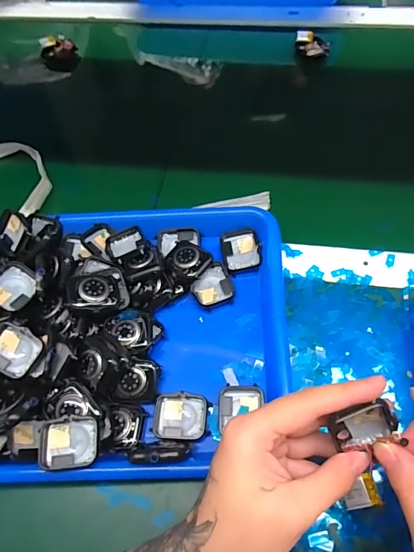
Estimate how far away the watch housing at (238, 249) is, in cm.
39.0
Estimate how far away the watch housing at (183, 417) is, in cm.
32.5
